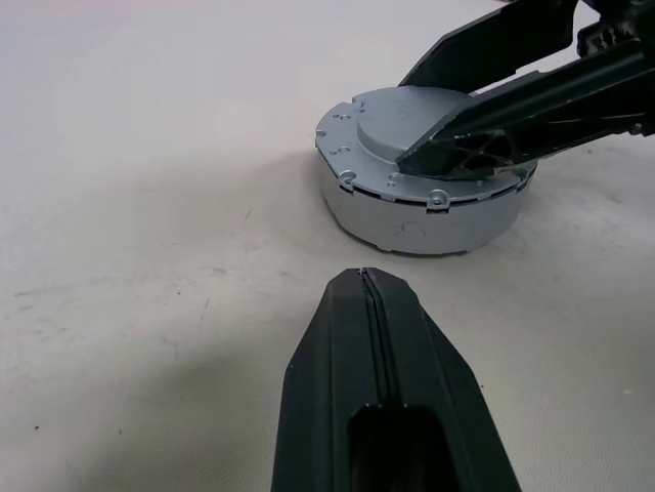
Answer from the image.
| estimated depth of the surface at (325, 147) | 170 mm |
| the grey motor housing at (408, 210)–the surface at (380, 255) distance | 25 mm |
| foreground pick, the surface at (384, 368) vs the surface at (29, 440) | The surface at (384, 368) |
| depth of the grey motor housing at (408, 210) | 146 mm |
